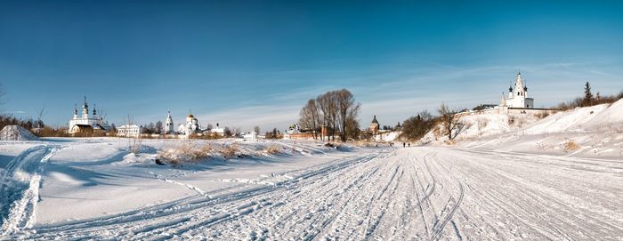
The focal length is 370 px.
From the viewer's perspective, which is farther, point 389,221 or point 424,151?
point 424,151

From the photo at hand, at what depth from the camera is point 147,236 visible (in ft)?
12.0

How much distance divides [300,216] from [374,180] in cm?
433

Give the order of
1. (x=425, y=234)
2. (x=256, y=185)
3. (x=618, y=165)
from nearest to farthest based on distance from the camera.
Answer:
1. (x=425, y=234)
2. (x=256, y=185)
3. (x=618, y=165)

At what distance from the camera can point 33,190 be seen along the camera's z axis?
536cm

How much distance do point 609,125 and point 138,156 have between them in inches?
1574

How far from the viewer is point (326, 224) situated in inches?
170

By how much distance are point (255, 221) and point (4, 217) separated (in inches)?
110

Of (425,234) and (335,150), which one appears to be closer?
(425,234)

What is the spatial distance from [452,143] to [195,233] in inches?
2381

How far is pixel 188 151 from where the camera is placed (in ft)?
37.5

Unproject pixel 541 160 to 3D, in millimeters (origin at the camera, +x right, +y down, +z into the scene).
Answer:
(10321, 1797, 16375)

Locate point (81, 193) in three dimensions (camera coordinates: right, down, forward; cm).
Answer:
(-356, 113, 564)

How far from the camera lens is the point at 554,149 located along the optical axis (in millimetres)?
25984

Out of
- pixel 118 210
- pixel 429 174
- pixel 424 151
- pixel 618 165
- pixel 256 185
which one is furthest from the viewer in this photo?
pixel 424 151

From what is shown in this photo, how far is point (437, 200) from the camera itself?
19.6 feet

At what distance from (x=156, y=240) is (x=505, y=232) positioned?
3667 mm

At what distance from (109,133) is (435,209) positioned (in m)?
22.9

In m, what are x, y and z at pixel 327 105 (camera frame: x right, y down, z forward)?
(2.73, -2.66, 64.06)

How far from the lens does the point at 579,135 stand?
1080 inches

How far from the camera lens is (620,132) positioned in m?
23.9

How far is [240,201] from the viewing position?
566cm
